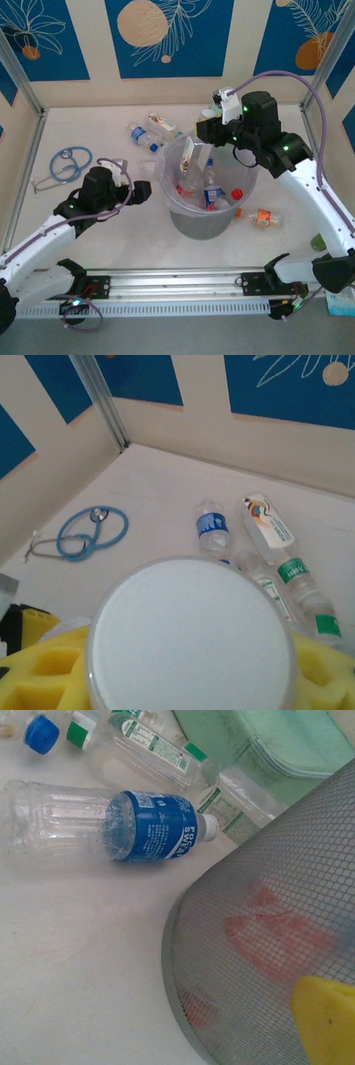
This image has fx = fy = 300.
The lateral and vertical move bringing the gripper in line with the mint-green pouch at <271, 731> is 158 millimetres right and 83 millimetres up.
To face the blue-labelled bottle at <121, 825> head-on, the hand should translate 14 millimetres left and 10 millimetres up.
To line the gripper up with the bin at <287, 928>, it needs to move 84 millimetres right.
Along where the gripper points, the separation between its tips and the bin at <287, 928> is 71 millimetres.
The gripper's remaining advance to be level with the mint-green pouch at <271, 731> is 327 millimetres.
